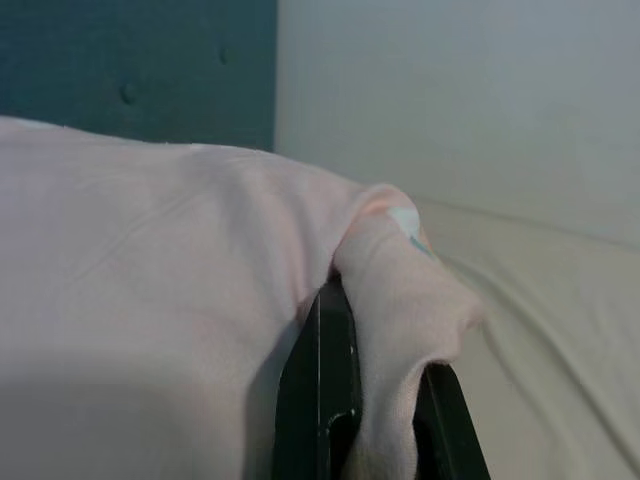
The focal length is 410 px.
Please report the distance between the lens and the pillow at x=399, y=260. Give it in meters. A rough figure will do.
0.09
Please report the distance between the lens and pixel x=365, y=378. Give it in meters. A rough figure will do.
0.07
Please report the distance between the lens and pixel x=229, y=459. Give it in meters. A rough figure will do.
0.07
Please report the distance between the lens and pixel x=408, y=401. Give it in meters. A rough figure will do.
0.06
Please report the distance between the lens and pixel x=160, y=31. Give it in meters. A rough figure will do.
0.45
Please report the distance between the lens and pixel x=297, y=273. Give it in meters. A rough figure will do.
0.11
